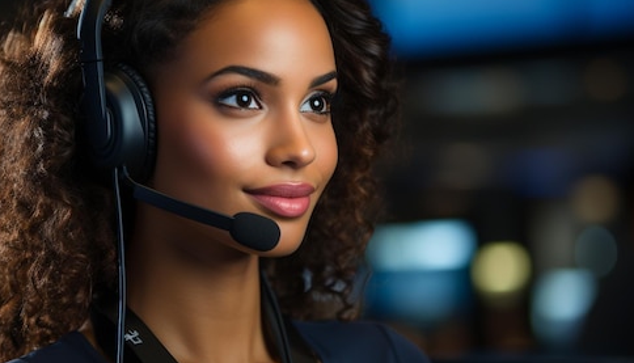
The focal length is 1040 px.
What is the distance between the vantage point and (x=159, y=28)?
124cm

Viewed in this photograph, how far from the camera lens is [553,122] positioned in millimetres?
3618

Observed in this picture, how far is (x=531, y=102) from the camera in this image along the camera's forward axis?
362 centimetres

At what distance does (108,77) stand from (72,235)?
9.3 inches

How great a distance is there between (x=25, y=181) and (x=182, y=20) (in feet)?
0.97

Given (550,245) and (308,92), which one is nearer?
(308,92)

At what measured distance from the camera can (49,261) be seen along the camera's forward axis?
1.32 metres

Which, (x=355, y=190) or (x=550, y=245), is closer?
(x=355, y=190)

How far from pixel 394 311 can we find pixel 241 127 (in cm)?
255

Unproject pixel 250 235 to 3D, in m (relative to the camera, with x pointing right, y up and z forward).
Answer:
(-0.07, -0.06, 1.13)

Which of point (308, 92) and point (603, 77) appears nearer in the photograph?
point (308, 92)

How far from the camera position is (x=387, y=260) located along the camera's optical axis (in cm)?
372

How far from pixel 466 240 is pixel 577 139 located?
52cm

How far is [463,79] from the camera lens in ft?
11.9

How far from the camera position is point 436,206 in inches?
148

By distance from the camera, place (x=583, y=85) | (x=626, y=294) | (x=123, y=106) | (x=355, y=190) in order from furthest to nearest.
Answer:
(x=583, y=85), (x=626, y=294), (x=355, y=190), (x=123, y=106)

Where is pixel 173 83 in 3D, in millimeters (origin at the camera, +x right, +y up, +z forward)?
(-168, 115, 1218)

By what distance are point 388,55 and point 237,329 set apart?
0.46 m

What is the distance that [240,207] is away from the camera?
118cm

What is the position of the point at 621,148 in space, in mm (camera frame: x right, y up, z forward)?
(1003, 108, 3473)

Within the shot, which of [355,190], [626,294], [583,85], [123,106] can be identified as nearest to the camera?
[123,106]

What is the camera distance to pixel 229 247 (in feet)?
4.12

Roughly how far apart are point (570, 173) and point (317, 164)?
2.46 m
